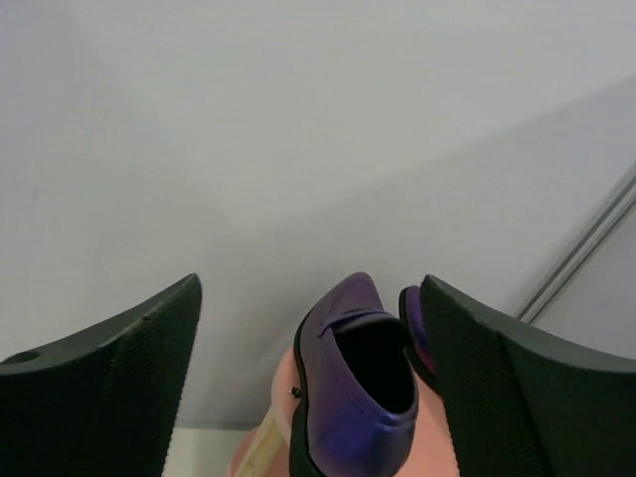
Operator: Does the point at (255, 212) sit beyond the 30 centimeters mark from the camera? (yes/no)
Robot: yes
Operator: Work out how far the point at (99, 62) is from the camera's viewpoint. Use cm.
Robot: 38 centimeters
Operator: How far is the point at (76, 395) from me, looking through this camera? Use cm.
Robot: 5 centimeters
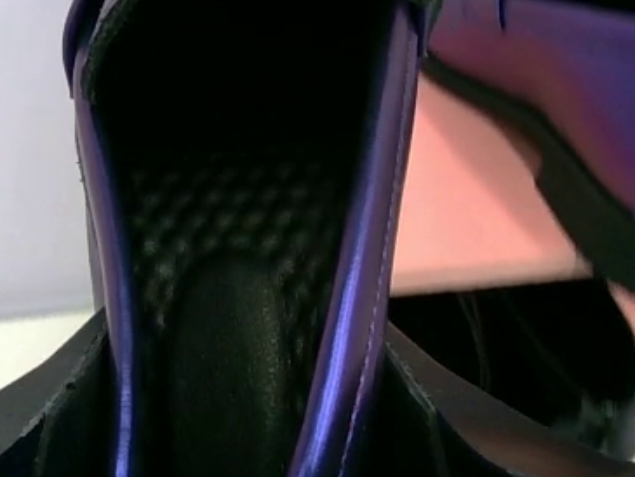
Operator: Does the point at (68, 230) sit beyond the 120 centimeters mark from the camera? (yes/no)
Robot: no
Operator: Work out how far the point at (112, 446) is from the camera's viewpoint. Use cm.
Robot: 11 centimeters
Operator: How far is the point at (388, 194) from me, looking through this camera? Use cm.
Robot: 12 centimeters
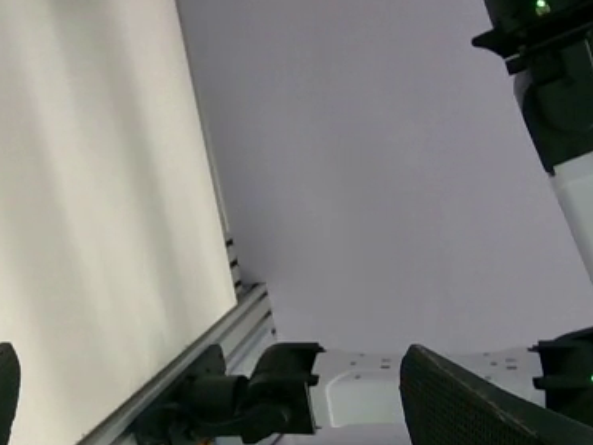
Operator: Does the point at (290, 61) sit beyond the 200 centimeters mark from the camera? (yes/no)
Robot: no
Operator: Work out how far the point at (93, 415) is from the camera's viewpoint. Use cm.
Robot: 49 centimeters
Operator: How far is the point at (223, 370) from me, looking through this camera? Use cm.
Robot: 72 centimeters
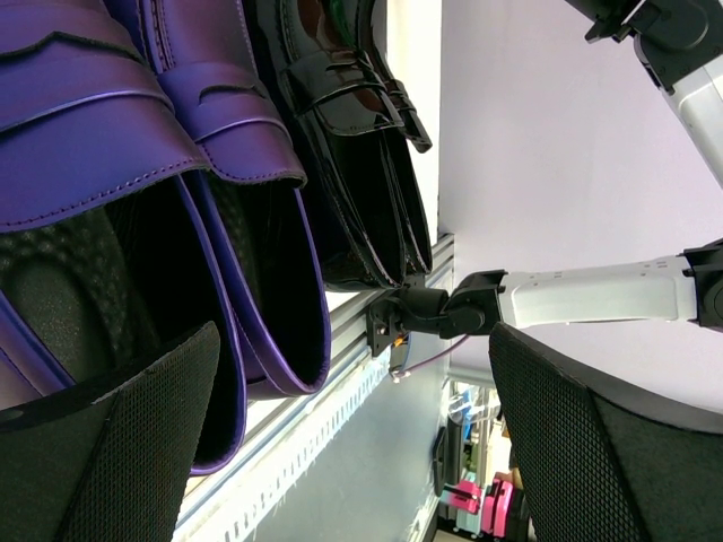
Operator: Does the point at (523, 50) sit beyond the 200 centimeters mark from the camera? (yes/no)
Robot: no
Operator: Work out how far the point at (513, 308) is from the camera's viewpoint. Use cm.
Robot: 52 centimeters
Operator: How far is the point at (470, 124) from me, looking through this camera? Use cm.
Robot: 81 centimeters
